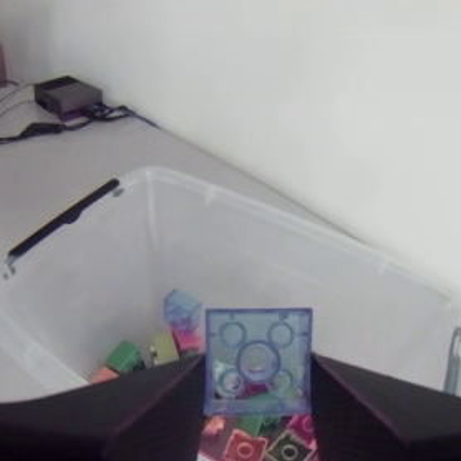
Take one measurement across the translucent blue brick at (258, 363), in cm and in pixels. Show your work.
True span ≈ 3.0 cm
Edges: (258, 309), (258, 415)
Apparent span = 415 − 309 = 106 px
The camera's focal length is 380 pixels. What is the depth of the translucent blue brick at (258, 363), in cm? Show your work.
Distance = focal length × true span ÷ apparent span = 380 × 3.0 ÷ 106 = 10.8 cm
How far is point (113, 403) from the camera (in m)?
0.056
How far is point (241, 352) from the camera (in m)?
0.102
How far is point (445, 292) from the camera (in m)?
0.242
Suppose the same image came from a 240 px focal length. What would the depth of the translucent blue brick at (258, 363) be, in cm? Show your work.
Distance = focal length × true span ÷ apparent span = 240 × 3.0 ÷ 106 = 6.8 cm
